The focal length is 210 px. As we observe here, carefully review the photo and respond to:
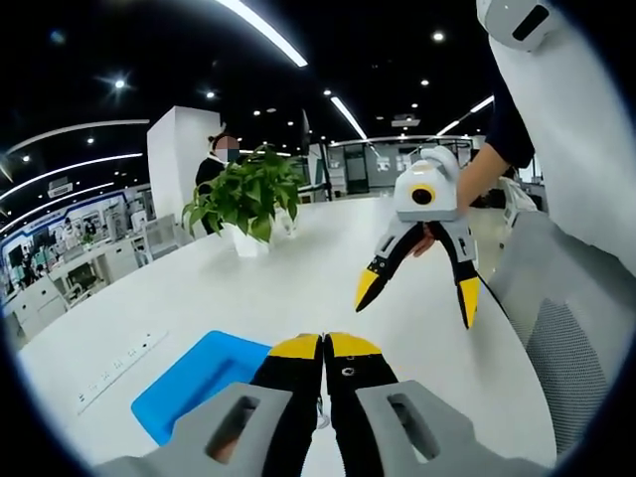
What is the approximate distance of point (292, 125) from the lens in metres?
4.655

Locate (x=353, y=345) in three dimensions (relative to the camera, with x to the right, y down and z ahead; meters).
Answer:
(0.015, 0.051, 0.090)

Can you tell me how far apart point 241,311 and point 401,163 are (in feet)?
19.354

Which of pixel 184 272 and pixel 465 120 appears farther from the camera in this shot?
pixel 465 120

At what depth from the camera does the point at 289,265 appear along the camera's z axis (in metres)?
0.548

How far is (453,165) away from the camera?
19.2 cm

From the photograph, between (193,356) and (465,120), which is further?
(465,120)

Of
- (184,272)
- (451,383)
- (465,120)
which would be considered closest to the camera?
(451,383)

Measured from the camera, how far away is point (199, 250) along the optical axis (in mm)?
816

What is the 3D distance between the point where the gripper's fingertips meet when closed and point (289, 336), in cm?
19.8

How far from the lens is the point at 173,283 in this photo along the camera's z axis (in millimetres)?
501

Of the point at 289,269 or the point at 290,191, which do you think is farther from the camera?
the point at 290,191

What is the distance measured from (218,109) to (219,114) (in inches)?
5.06

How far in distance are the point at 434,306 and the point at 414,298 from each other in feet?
0.136

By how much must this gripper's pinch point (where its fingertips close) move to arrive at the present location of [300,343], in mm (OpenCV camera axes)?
(-14, -5, -18)

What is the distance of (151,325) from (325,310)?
0.368 metres

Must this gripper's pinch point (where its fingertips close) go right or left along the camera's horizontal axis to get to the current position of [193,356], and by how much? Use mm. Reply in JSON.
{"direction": "left", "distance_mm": 158}

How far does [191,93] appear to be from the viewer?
223.2 cm

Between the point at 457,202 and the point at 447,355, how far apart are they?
18.6cm

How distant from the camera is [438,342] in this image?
221 millimetres

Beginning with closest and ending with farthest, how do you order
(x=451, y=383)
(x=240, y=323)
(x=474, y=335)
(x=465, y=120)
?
(x=451, y=383) → (x=474, y=335) → (x=240, y=323) → (x=465, y=120)

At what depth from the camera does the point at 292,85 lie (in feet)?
9.730

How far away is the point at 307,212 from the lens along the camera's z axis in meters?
1.393

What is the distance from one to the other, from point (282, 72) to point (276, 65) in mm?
235

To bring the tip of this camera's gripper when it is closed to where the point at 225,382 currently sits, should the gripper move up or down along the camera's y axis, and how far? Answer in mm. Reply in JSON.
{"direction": "down", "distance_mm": 121}

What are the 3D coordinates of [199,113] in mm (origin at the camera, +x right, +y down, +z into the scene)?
(-2033, -2072, 2578)

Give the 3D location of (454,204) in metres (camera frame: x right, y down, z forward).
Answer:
(0.147, -0.038, 0.197)
